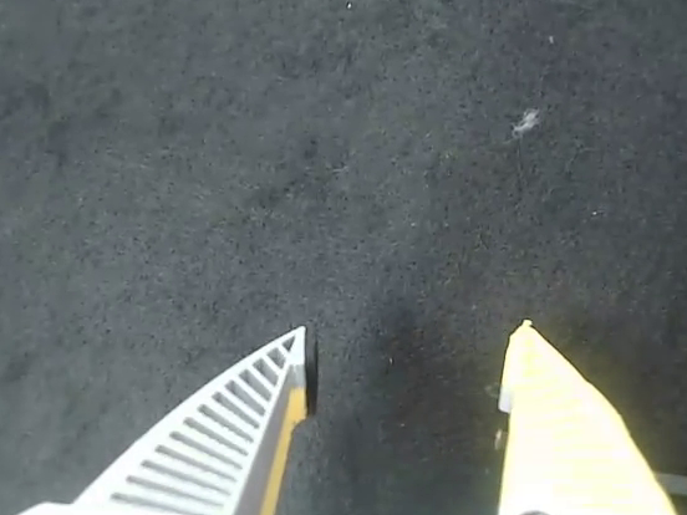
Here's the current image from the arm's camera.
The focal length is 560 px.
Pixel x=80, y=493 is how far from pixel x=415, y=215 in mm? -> 121 millimetres
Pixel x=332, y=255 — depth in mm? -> 157 millimetres
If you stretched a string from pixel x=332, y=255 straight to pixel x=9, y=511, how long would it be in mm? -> 117 millimetres
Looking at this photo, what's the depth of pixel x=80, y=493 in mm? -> 158 millimetres
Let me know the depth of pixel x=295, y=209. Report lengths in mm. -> 159 millimetres
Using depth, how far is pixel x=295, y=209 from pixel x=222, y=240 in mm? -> 23 millimetres
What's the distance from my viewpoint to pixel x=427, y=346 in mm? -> 152 millimetres
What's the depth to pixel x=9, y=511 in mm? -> 159 millimetres
